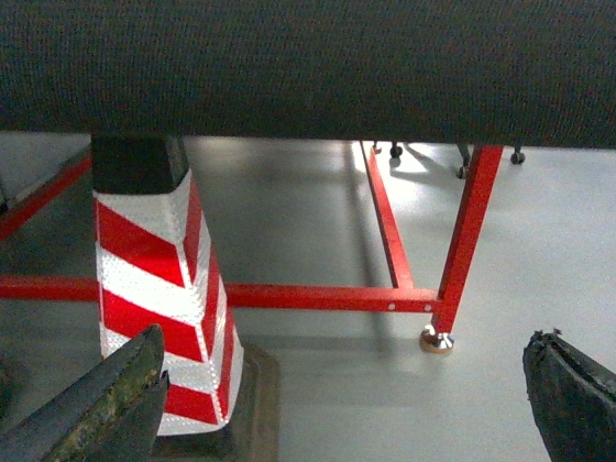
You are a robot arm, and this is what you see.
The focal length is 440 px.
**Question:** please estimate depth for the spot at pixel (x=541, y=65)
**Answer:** 13.9 cm

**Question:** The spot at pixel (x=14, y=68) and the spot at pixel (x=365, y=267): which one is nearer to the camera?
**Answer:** the spot at pixel (x=14, y=68)

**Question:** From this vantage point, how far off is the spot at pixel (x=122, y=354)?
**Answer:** 8.9 cm

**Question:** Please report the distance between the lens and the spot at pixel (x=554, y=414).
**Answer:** 8.9 cm

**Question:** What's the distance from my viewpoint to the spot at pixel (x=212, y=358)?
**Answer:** 67.5 cm

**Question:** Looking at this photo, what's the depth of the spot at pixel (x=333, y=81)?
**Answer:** 14.0 cm

